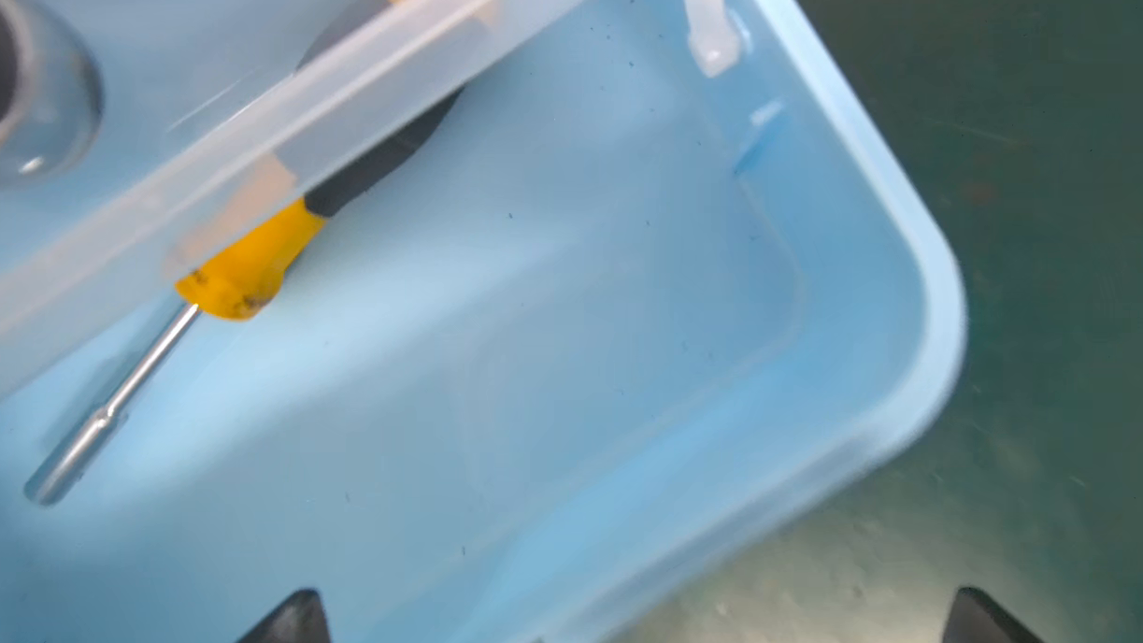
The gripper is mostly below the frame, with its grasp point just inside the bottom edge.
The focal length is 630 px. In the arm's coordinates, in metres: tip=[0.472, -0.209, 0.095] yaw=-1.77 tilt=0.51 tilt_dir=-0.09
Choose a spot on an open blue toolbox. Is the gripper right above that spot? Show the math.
Open blue toolbox: pixel (426, 414)
Where the gripper would land: (640, 612)
Offset right in the picture ~ -0.065 m
Offset up in the picture ~ 0.019 m
Picture right, in the arm's axes = (cos(yaw), sin(yaw)) = (cos(-1.77), sin(-1.77)) = (-0.198, -0.980)
Picture up, in the arm's axes = (-sin(yaw), cos(yaw)) = (0.980, -0.198)
Move = offset right * picture right + offset up * picture up = -0.065 * (-0.198, -0.980) + 0.019 * (0.980, -0.198) = (0.031, 0.060) m
Goal = tip + move = (0.472, -0.209) + (0.031, 0.060) = (0.503, -0.149) m
Length of the move = sqrt(0.031**2 + 0.060**2) = 0.068 m
Lined up (within 0.02 m)? 0.068 >= 0.02, so no
